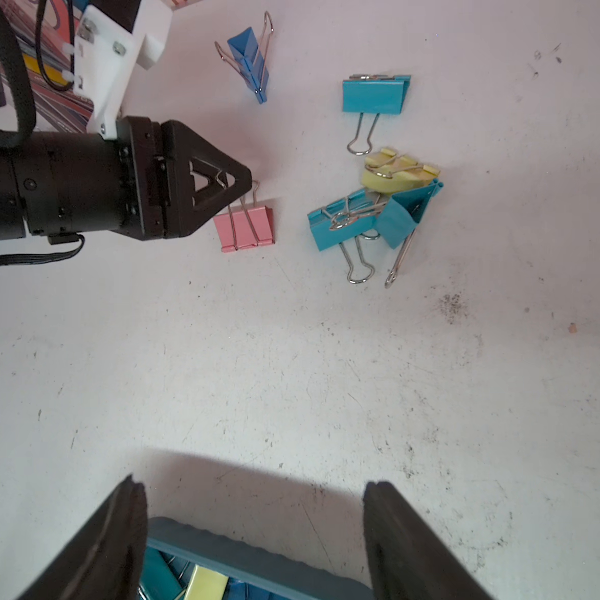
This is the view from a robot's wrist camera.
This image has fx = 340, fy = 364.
Query: If the camera pans right, will the yellow clip near (395, 173) drift toward the middle of the frame?
Result: yes
Query: If the image is cropped to the columns between its left edge and the yellow clip near (395, 173)'s center, is the blue binder clip near (248, 60)'s center inside the crop?
Result: yes
Query: Suppose a haze effect is added that grows stronger toward the bottom of the picture; which of the yellow clip near (395, 173) or the blue binder clip near (248, 60) looks hazier?
Result: the yellow clip
